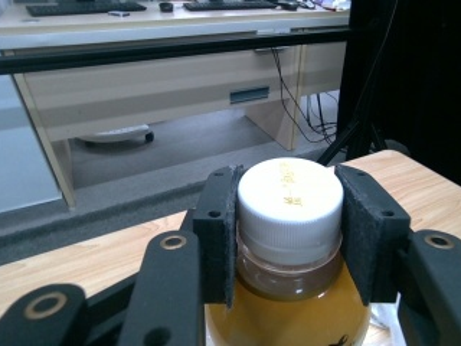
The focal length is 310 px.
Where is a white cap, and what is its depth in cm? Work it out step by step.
Pixel: (290, 189)
Endpoints: (239, 211), (340, 211)
Size in the image = 340 - 239 = 101 px
True size ≈ 2.6 cm
Depth = focal length × true size / size in the image = 310 × 2.6 / 101 = 8.0 cm
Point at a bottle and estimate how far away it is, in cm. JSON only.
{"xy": [298, 307], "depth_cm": 7.8}
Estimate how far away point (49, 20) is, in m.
1.107
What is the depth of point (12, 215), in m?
1.314
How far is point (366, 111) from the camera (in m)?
1.466
